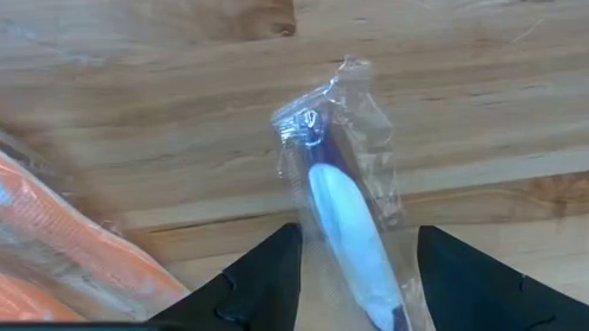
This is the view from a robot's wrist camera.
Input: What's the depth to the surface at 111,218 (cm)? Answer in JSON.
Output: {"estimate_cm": 9.9}
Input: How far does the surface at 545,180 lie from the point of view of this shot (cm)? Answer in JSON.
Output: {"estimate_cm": 9.9}
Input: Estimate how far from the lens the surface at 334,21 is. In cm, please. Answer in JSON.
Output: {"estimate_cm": 7.8}
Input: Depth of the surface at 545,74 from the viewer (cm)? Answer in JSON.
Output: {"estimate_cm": 8.5}
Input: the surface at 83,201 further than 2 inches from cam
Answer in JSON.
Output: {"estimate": true}
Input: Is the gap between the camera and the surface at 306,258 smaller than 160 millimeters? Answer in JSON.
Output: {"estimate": true}
